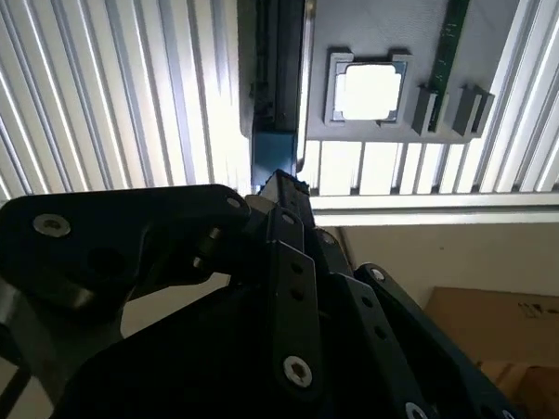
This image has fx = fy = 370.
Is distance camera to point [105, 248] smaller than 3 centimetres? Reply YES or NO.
NO
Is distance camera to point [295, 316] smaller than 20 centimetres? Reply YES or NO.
YES
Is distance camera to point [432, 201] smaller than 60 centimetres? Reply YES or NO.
YES
